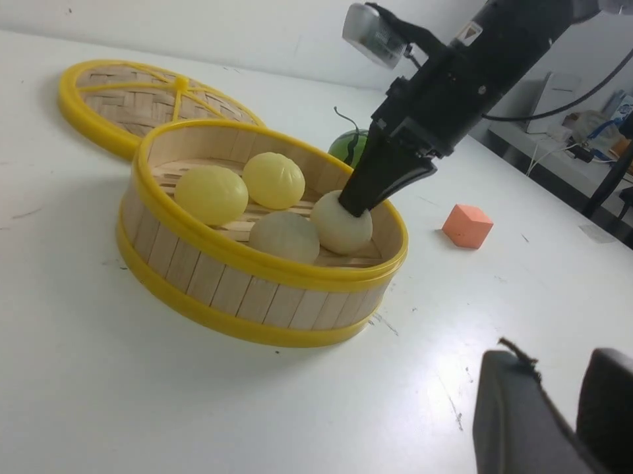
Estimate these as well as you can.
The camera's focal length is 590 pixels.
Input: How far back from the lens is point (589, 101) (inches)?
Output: 70.4
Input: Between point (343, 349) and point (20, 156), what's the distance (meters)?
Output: 0.303
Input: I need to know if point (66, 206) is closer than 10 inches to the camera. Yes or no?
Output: No
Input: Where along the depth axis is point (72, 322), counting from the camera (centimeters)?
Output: 36.3
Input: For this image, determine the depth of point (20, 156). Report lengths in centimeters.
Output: 48.8
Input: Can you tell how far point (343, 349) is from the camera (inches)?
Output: 17.4
